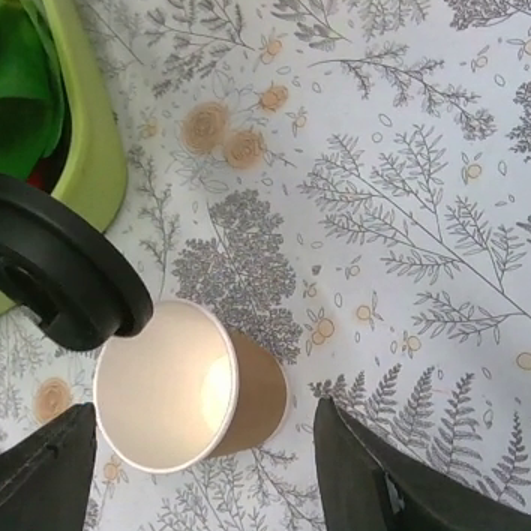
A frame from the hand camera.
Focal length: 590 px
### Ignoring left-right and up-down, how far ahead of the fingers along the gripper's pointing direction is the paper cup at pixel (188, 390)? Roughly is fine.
about 12cm

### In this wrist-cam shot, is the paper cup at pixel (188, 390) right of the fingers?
no

